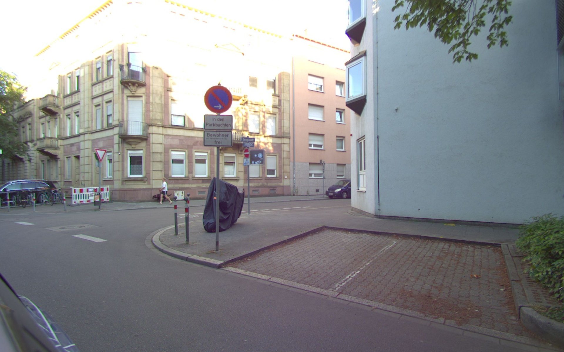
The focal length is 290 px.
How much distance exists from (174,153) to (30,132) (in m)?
21.3

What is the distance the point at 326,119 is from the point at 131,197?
723 inches

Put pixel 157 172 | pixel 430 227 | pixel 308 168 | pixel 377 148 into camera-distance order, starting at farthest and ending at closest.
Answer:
1. pixel 308 168
2. pixel 157 172
3. pixel 377 148
4. pixel 430 227

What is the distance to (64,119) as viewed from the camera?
25.6 m

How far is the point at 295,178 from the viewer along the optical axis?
2636 centimetres

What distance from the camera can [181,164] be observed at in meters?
22.5

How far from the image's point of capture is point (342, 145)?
30.2 meters

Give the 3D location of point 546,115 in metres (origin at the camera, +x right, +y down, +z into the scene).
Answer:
(6.93, -1.50, 7.55)

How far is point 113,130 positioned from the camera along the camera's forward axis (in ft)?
67.0

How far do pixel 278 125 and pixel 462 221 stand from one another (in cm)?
1876

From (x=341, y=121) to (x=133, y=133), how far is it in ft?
64.4

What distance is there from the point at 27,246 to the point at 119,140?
1462 cm

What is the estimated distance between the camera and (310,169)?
27.6 meters

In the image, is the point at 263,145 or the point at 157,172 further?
the point at 263,145

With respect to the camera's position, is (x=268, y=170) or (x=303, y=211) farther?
(x=268, y=170)

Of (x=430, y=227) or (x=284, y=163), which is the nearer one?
(x=430, y=227)

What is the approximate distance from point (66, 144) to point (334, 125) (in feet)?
79.4

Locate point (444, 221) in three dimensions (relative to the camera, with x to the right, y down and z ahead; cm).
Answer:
(503, 137, 882)

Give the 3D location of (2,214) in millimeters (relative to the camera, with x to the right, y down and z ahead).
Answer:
(-14356, 2012, 15315)

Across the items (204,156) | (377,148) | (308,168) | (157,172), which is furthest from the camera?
(308,168)

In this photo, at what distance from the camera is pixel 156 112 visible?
65.8 ft

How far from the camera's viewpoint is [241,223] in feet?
32.6

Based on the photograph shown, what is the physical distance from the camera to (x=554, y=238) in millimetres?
4018
